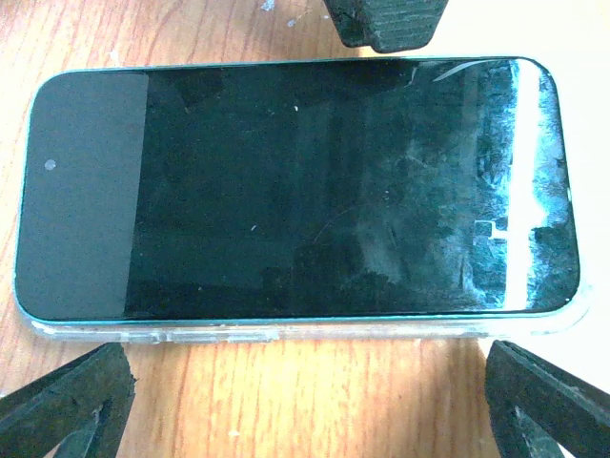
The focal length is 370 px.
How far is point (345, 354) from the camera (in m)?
0.101
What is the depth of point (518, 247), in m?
0.094
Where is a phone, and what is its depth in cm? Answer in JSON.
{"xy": [391, 191], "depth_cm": 9.8}
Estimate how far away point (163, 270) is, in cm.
9.6
